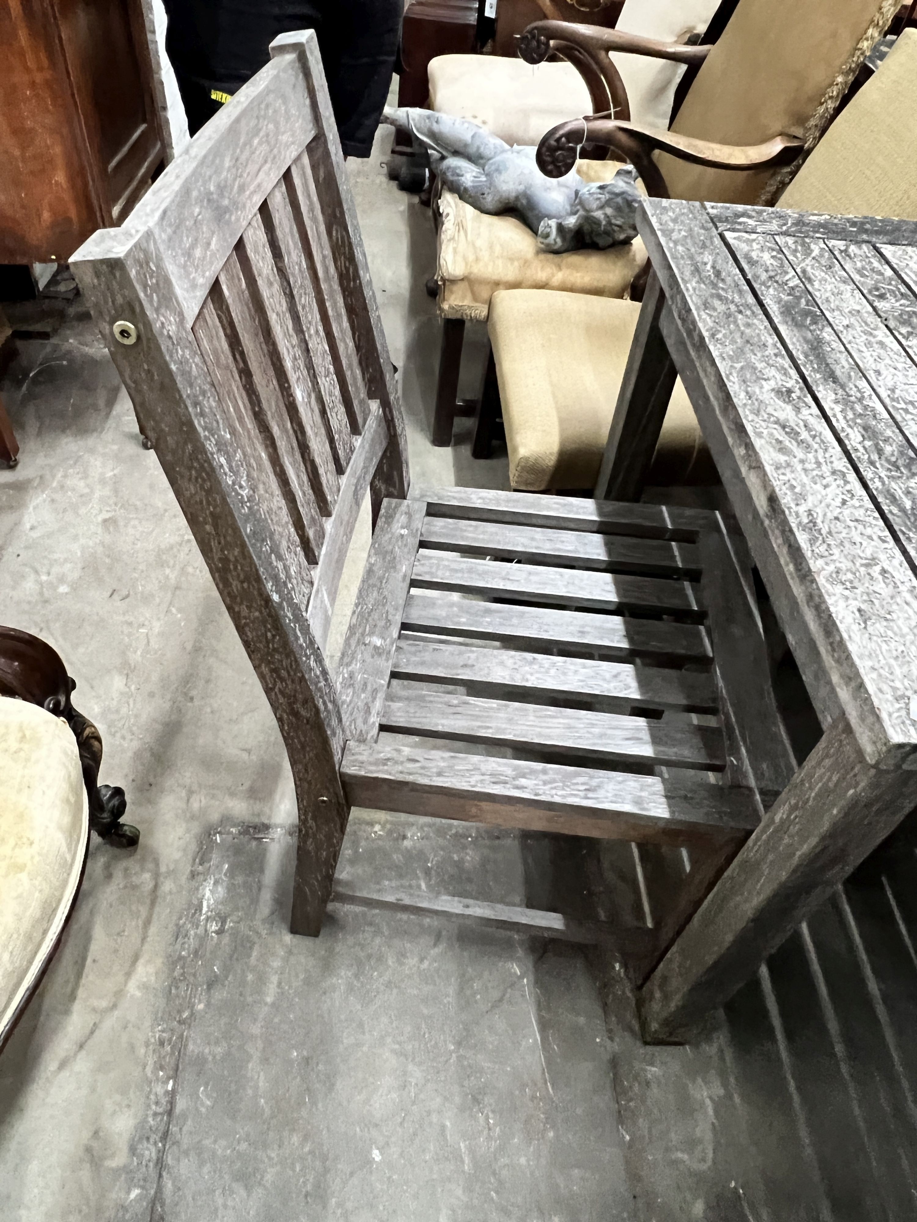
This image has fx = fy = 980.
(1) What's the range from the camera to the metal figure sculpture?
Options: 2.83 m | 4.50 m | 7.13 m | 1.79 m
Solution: 1.79 m
